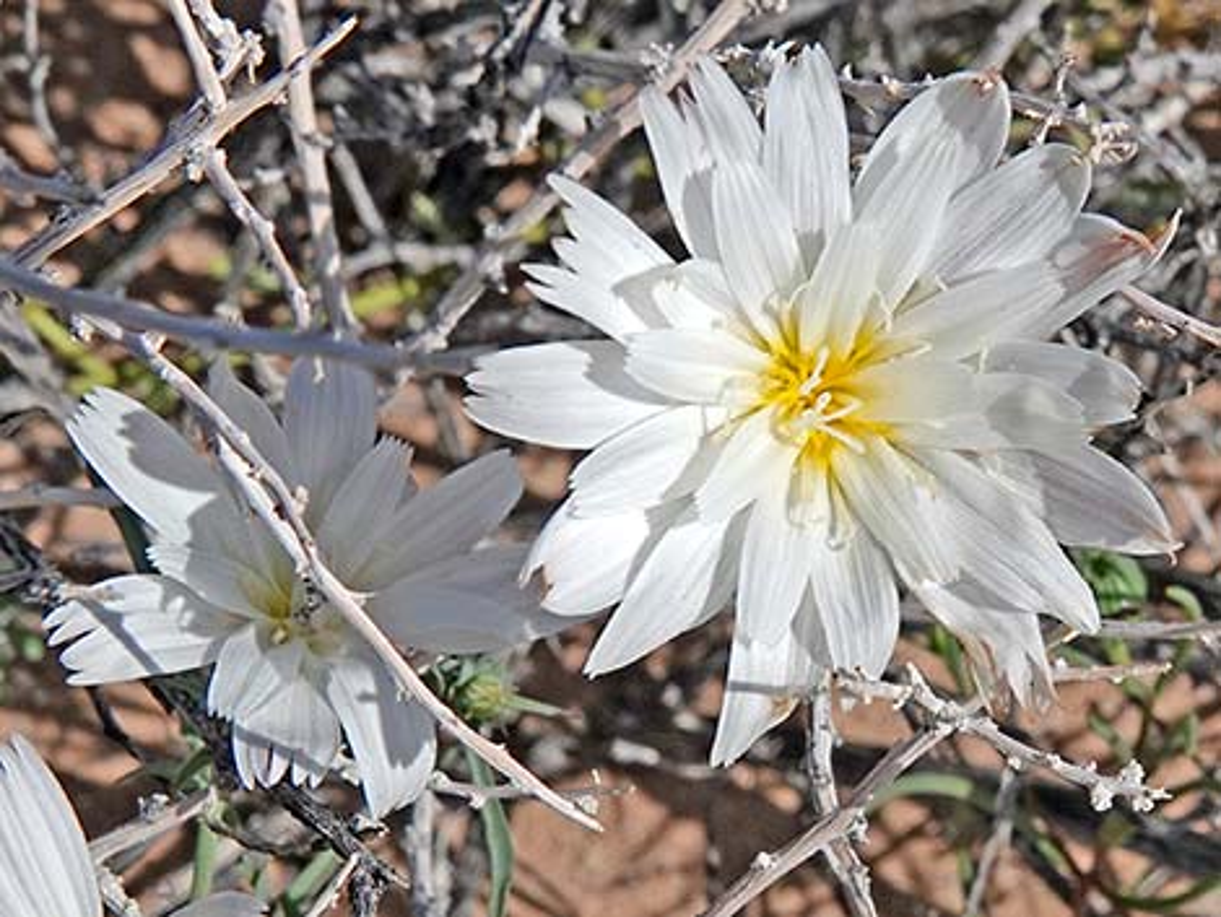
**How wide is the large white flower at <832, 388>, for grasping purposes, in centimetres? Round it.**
4

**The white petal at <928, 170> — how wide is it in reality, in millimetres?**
6

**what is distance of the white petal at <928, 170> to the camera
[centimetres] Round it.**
18

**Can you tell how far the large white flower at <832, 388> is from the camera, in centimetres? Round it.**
19

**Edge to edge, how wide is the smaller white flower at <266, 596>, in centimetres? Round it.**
3

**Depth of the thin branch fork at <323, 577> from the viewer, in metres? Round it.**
0.17

